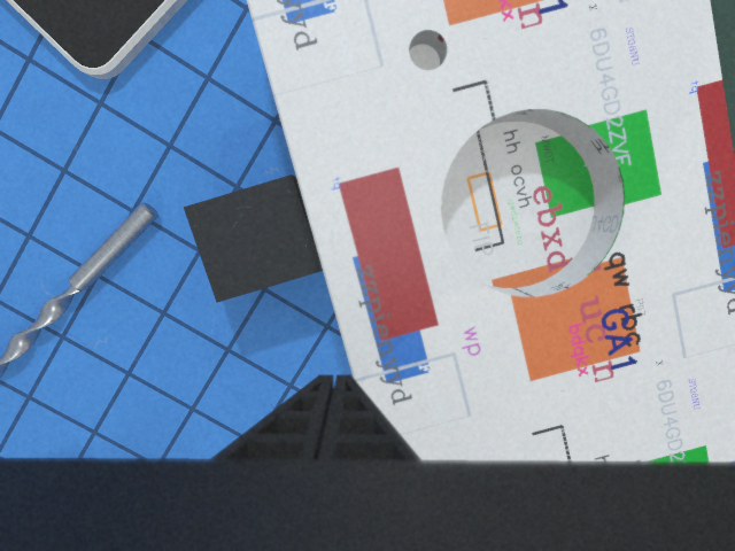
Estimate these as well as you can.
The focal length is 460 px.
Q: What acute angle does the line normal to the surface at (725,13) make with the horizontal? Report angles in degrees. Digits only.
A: 22
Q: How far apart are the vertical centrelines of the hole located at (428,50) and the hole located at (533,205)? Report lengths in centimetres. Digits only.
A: 4.4
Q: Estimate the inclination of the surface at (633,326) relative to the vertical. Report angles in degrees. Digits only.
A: 90
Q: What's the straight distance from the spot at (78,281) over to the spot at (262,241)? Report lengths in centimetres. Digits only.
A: 7.8
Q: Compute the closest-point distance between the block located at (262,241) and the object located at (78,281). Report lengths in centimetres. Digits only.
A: 1.9
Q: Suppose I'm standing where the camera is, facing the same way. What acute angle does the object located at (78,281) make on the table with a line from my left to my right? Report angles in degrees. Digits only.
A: 44
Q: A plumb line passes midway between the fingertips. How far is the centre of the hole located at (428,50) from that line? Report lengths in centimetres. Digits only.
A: 8.4
